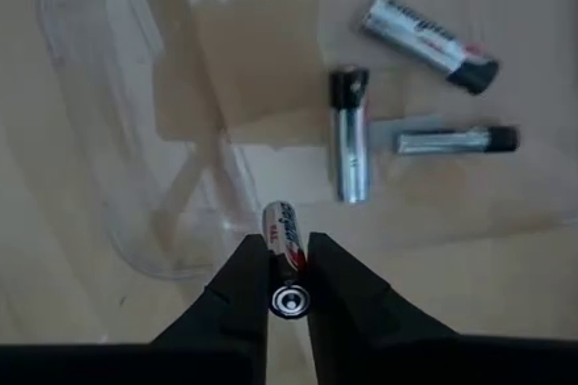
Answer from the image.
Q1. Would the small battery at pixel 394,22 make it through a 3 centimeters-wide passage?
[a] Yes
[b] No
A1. a

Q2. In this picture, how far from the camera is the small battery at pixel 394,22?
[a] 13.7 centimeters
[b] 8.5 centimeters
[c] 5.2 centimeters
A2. a

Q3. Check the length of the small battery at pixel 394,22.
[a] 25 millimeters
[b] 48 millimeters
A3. b

